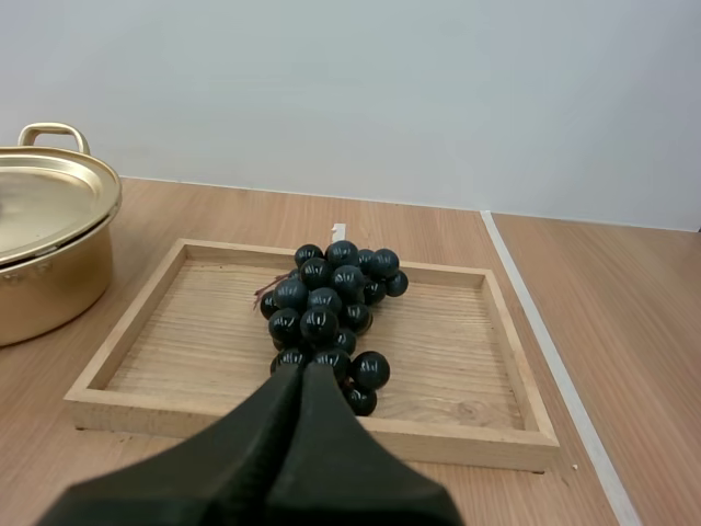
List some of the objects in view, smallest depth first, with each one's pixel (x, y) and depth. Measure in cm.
1. black grape bunch: [319, 311], 23.1 cm
2. wooden tray: [192, 345], 27.6 cm
3. gold metal pot: [57, 206], 28.1 cm

